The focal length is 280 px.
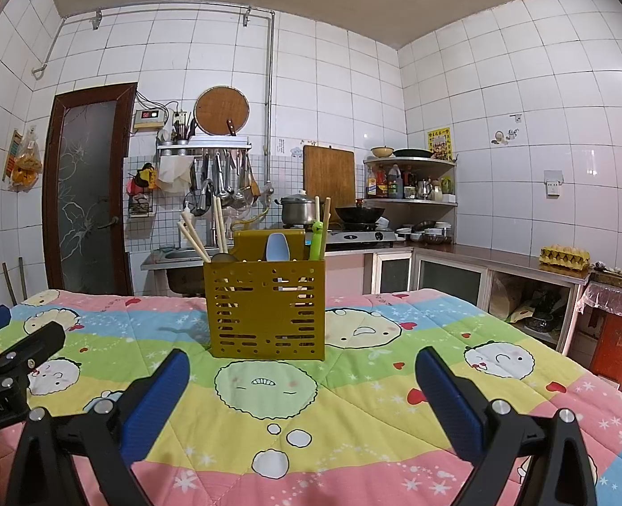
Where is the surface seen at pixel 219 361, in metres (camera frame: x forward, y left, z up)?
(0.317, 0.115, -0.136)

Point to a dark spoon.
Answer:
[223, 258]

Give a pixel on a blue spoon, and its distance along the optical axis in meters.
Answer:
[277, 246], 0.395 meters

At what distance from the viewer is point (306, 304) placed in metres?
0.334

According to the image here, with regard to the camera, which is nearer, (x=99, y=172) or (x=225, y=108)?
(x=99, y=172)

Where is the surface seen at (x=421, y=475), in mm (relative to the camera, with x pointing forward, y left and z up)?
(141, -83, -160)

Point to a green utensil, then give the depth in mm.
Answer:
[316,241], 383 mm

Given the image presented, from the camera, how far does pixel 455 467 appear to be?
0.139m

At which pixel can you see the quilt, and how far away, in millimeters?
(344, 422), 214 millimeters

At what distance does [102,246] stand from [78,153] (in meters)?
0.649

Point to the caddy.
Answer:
(264, 310)

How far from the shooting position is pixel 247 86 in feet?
5.368

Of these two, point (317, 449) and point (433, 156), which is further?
point (433, 156)

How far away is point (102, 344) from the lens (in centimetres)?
31.6

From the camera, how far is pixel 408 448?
171mm

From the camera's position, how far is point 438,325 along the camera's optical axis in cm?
40.3

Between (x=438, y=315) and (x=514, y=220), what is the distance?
160.1 cm

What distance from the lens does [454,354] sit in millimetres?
304

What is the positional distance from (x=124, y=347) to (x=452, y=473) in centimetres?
42.5

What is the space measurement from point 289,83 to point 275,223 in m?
1.066

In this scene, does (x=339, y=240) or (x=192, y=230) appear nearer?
(x=192, y=230)

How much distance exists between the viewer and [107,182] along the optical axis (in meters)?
1.331
